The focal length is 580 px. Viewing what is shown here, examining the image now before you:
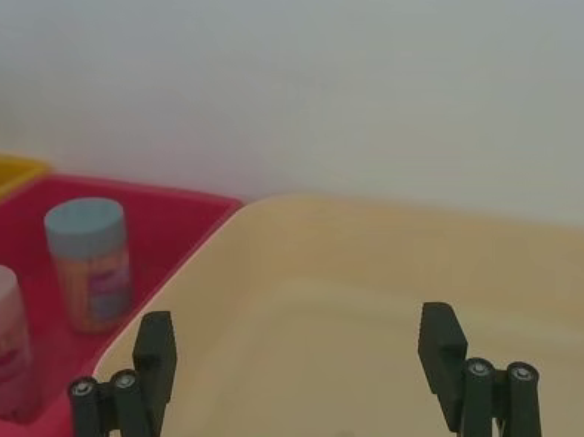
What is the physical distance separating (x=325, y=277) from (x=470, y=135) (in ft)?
0.463

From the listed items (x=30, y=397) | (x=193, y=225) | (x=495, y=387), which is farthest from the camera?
(x=193, y=225)

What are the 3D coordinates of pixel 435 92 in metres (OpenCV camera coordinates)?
(0.089, -0.079, 0.367)

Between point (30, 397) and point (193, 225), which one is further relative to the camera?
point (193, 225)

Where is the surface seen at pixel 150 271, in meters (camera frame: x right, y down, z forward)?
(-0.109, 0.041, 0.447)

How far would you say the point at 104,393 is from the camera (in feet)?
0.476

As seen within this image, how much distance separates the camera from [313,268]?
424 millimetres

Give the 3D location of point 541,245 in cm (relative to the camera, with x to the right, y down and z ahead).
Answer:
(16.0, 1.7, 37.7)

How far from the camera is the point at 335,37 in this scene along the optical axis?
14.69 inches

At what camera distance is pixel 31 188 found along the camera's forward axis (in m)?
0.439

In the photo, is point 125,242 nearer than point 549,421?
No

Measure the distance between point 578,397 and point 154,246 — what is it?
302 millimetres

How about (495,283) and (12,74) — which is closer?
(495,283)

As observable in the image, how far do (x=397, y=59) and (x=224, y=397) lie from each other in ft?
0.759

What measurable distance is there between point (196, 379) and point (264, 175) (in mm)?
160

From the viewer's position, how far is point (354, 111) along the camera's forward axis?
1.282 feet

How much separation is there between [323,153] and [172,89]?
0.122 meters

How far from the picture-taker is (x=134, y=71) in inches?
17.01

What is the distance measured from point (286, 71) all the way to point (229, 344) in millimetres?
185

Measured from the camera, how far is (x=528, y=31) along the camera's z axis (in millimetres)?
333

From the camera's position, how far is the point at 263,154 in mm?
427

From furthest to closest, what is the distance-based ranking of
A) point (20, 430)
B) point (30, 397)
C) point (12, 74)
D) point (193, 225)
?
point (12, 74) > point (193, 225) > point (30, 397) > point (20, 430)

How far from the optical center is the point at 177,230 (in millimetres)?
435
